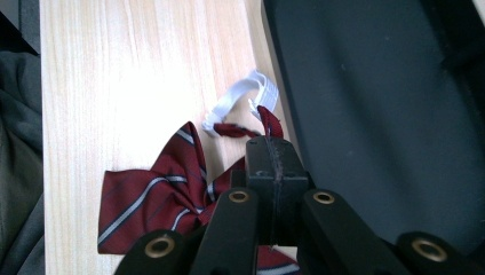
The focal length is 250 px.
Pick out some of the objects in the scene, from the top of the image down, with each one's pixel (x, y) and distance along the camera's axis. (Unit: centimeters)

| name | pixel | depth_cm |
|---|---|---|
| dark gray cloth | [21, 127] | 28.9 |
| red striped bow tie | [176, 195] | 18.1 |

